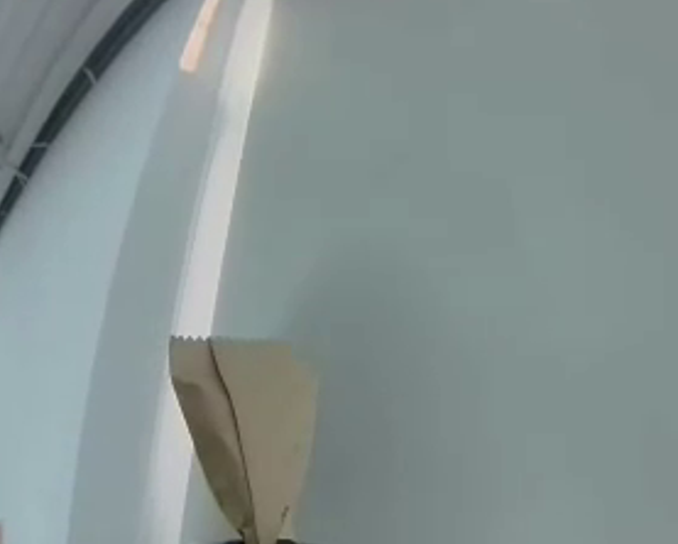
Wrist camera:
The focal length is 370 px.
(1) The spot at pixel (72, 466) or the spot at pixel (361, 133), farther from camera?
Solution: spot at pixel (361, 133)
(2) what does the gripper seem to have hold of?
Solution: it seems to be holding a flat brown paper packet by its lower end.
(3) Taking 80 cm as the threshold, is the spot at pixel (539, 246) beyond it from the camera?
Solution: no
(4) What's the distance to the paper-wrapped toothbrush at (250, 437) from the camera position, in centimetres?
Solution: 8.8
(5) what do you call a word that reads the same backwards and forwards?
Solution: a palindrome
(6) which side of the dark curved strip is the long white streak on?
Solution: to the right of it
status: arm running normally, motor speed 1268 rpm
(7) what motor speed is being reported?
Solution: the motor speed is 1268 rpm.
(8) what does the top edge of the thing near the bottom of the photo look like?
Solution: it has a jagged, zigzag edge.
(9) From the spot at pixel (162, 395), how far is the paper-wrapped toothbrush at (250, 437), in centimetres?
Solution: 48.5
